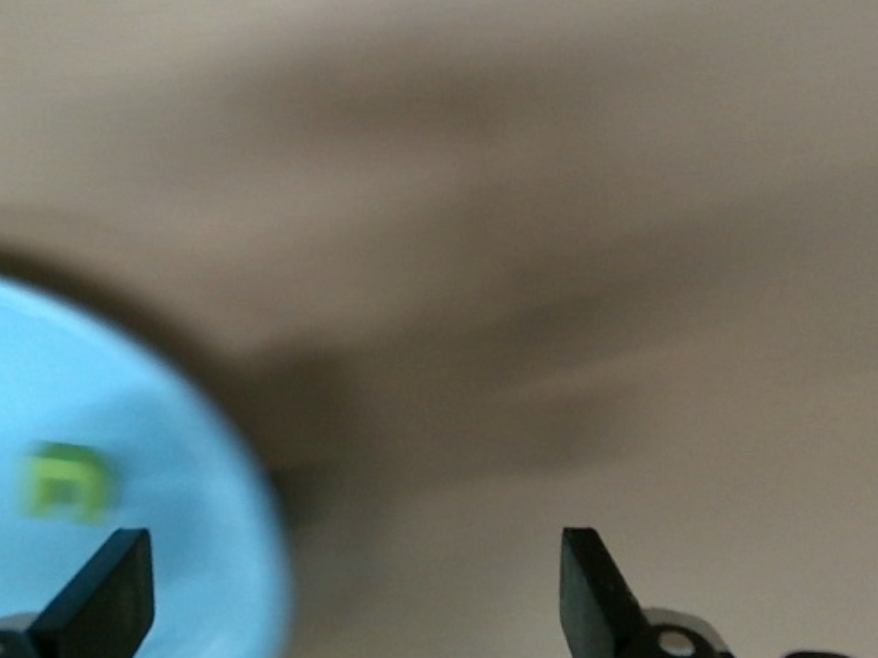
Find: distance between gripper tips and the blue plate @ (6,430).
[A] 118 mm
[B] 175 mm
[A]
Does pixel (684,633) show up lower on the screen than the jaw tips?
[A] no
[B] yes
[B]
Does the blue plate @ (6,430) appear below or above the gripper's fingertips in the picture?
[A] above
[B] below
[A]
